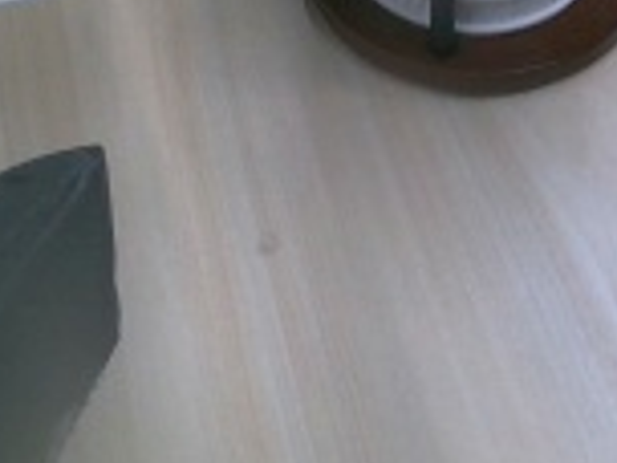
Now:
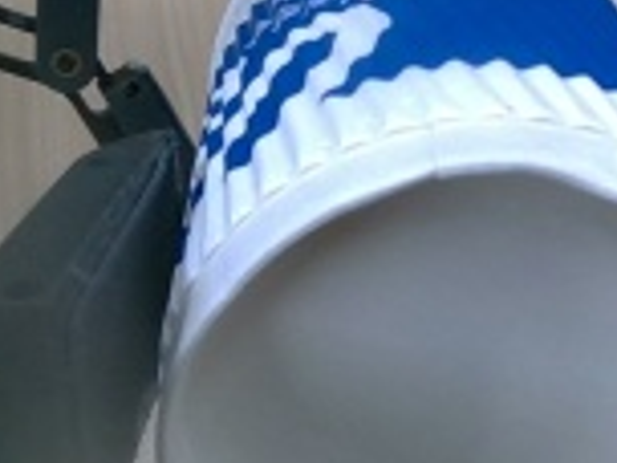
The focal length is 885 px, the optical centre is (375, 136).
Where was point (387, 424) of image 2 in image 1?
out of view
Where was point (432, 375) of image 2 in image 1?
out of view
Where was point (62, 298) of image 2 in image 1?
on the gripper
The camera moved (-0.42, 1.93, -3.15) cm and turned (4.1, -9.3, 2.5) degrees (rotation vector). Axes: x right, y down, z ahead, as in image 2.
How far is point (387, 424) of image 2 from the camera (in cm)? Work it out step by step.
In image 1: out of view, so can't triangulate
Estimated depth ≈ 7.5 cm
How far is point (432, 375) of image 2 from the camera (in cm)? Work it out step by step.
In image 1: out of view, so can't triangulate
Estimated depth ≈ 7.4 cm
